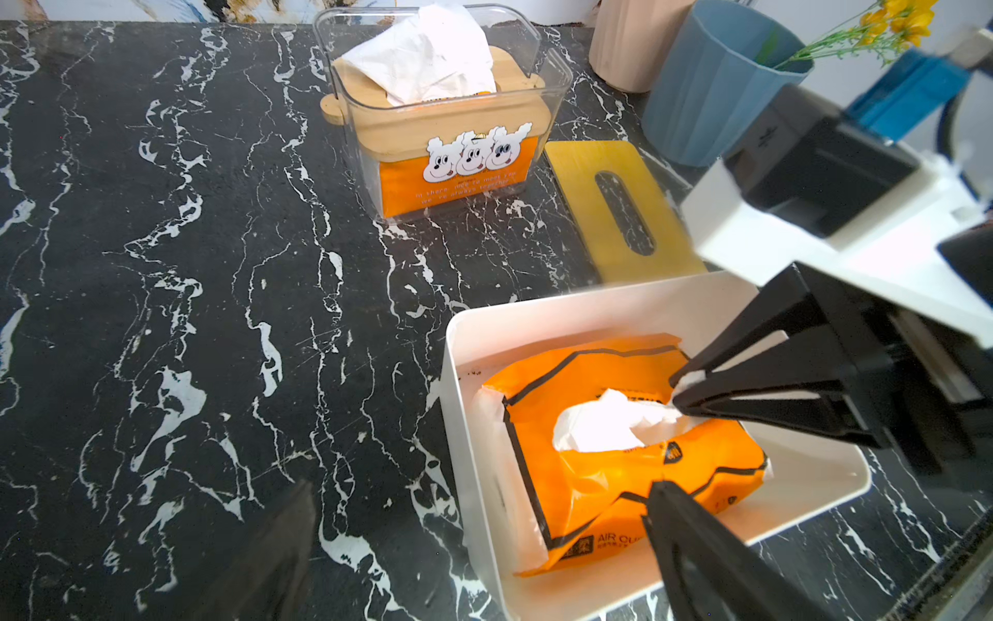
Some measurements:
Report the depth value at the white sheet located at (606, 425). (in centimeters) The camera is 16.5 cm from the white sheet located at (606, 425).
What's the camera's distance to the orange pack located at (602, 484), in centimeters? About 15.7 cm.
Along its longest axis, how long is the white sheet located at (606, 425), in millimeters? 64 mm, roughly.
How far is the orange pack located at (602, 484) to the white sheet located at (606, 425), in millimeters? It's about 24 mm.
